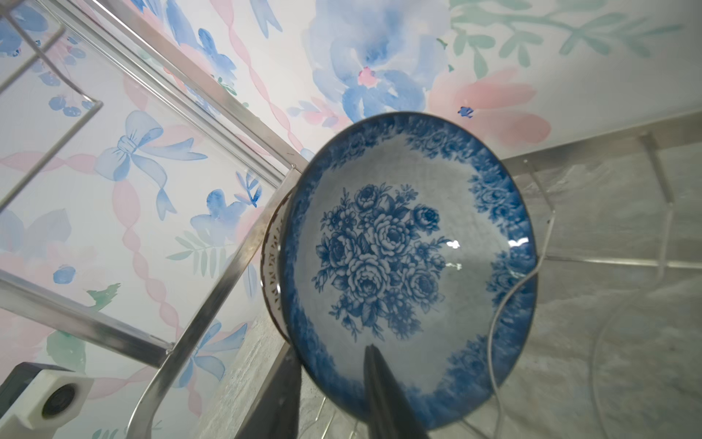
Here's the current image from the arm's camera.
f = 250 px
**Question:** What advance is still needed to bring the fingertips level with the blue floral bowl at (399, 266) in m?
**Answer:** 0.041

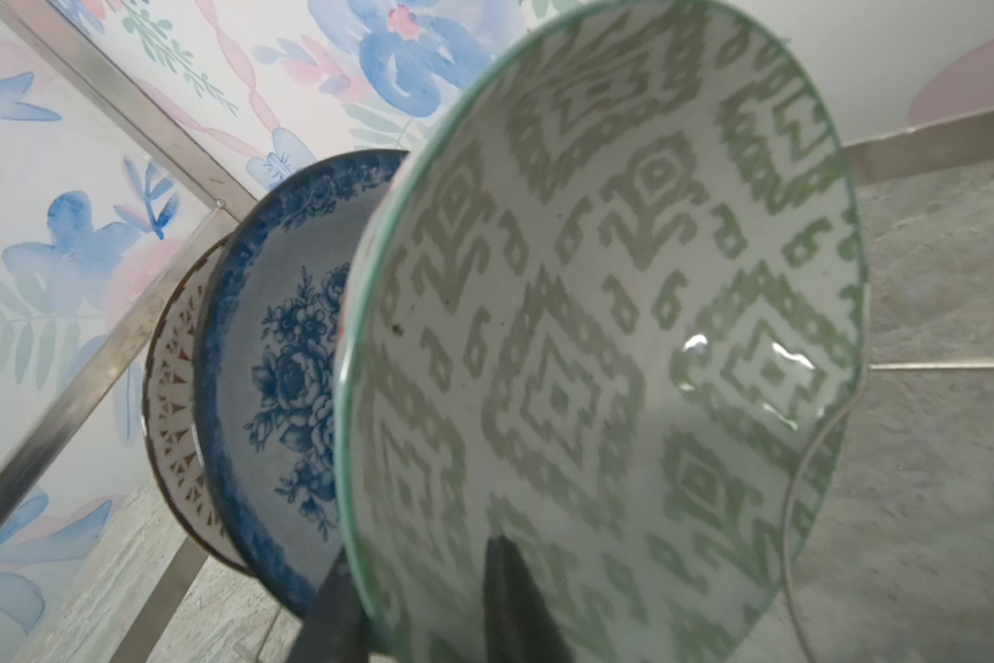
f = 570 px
**Question:** What advance is still needed to bring the fingertips level with the blue floral bowl at (273, 371) in m?
**Answer:** 0.064

